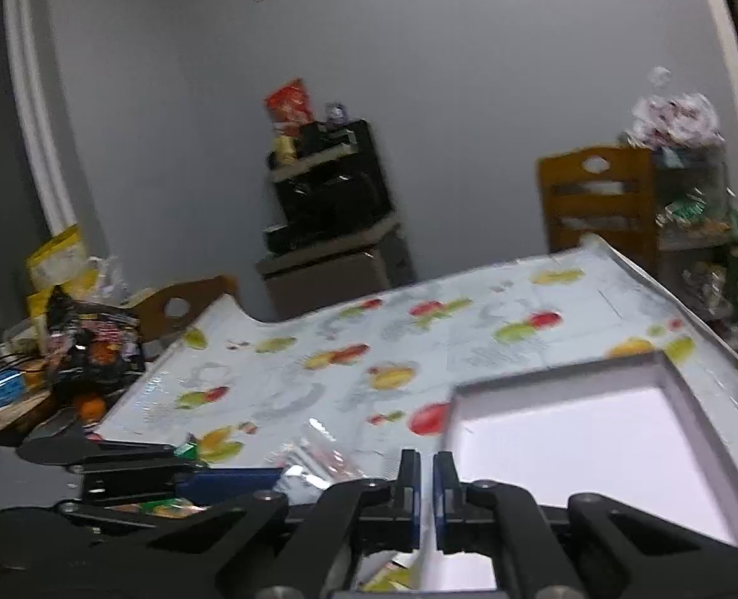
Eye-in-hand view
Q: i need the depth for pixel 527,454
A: around 35.2 cm
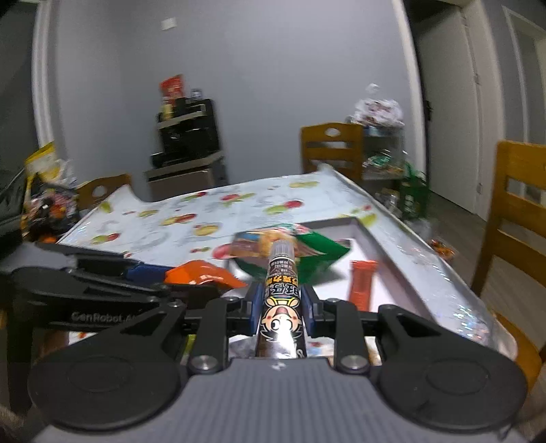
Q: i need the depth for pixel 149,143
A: around 159.7 cm
